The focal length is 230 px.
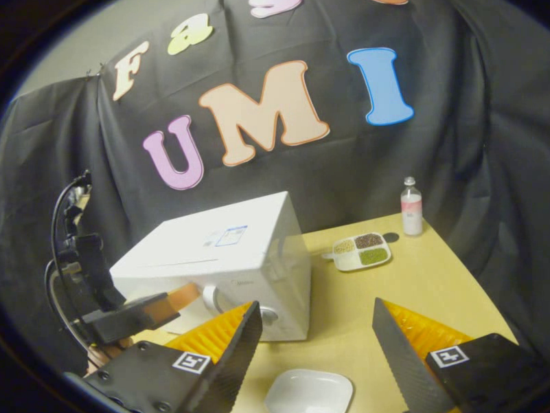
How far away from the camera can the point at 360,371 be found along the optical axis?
252 millimetres

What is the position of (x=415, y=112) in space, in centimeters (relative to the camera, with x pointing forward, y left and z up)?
(53.4, -43.1, 35.3)

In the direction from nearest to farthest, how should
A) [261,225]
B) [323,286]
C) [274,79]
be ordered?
[261,225]
[323,286]
[274,79]

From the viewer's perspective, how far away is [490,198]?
53.3cm

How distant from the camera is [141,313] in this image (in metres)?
0.196

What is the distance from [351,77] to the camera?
53.0cm

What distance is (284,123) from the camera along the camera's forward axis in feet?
2.082

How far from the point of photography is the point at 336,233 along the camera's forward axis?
719 mm

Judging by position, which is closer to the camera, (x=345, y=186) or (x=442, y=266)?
(x=442, y=266)

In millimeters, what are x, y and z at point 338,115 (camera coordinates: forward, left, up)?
(595, -182, 318)

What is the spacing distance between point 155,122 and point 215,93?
32.0 cm

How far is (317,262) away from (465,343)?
570 mm

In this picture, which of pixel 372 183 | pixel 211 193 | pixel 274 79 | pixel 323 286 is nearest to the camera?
pixel 323 286

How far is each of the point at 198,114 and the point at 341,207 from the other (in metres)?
0.632

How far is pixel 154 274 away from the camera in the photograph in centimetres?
33.6

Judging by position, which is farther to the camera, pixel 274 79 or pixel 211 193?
pixel 211 193

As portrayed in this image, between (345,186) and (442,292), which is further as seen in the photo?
(345,186)

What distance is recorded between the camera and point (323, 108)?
594 millimetres

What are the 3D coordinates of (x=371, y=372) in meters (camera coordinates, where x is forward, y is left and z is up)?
(0.240, -0.146, -0.322)

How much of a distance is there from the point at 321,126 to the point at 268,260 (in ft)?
1.652

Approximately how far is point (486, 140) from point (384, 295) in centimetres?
73.4

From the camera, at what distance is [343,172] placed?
0.673 metres

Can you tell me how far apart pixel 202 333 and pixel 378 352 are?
0.354 metres
